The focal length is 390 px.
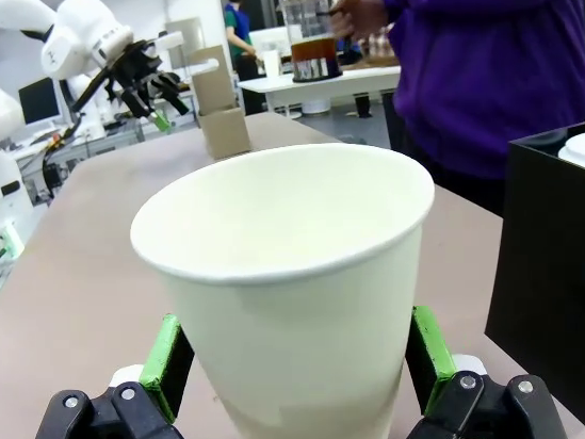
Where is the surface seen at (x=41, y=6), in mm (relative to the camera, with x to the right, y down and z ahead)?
(-559, -482, 649)

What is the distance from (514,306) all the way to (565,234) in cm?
6.9

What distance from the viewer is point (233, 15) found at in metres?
4.064

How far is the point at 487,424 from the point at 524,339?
0.163 m

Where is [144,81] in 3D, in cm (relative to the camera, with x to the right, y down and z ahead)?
(-27.5, -25.9, 66.0)

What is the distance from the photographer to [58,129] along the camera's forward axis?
262.2 cm

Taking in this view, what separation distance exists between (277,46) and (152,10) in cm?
238.5

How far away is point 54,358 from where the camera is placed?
0.944 ft

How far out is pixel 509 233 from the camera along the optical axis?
0.211 m

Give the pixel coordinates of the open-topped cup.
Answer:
[286, 297]

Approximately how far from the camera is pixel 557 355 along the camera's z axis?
18.7cm

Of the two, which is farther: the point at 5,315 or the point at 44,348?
the point at 5,315

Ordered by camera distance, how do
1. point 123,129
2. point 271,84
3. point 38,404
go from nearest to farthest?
point 38,404 < point 271,84 < point 123,129

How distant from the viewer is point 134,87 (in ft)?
2.120

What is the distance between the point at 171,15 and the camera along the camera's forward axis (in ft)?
18.324

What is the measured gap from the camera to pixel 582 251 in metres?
0.160

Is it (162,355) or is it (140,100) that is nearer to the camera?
(162,355)

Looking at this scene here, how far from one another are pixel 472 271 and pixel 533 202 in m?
0.150
